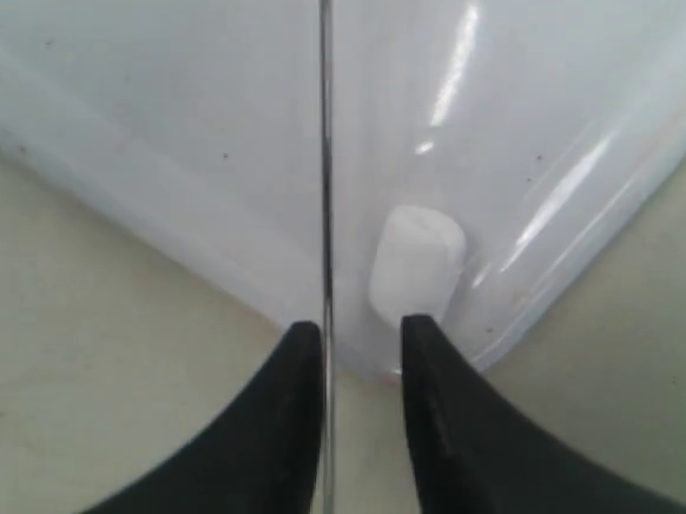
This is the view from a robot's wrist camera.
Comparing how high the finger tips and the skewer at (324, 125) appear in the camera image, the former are lower.
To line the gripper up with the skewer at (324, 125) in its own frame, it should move 0.9 cm to the left and 4.3 cm up.
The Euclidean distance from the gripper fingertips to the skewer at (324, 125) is 5.8 cm.
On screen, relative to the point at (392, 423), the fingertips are higher.
